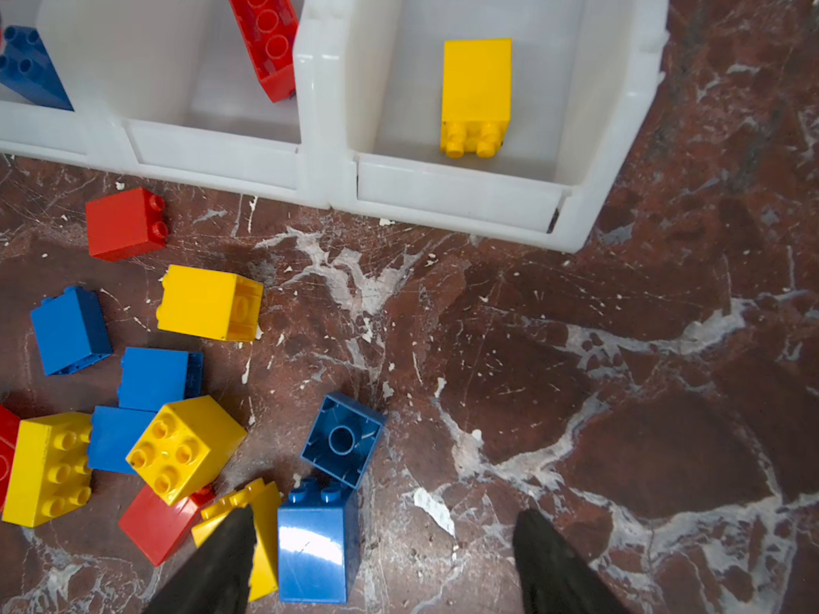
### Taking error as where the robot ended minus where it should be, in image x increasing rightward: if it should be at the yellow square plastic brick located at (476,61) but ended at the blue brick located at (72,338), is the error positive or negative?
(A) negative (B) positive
(A)

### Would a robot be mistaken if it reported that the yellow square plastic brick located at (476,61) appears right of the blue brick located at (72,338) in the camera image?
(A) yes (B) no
(B)

